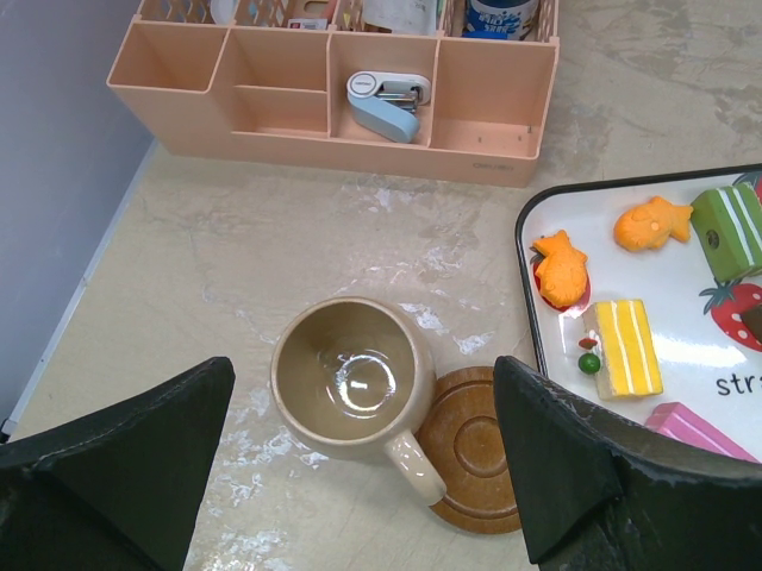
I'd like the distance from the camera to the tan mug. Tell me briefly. That's 33.7 cm.
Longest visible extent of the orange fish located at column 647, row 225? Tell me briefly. I'd say 5.8 cm.
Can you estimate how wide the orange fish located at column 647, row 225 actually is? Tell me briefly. Approximately 3.7 cm.
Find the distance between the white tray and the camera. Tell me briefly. Approximately 32.6 cm.
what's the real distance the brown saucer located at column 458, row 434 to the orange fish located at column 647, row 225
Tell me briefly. Around 20.8 cm, point to point.
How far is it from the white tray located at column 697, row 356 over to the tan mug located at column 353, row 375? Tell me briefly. Looks like 24.6 cm.
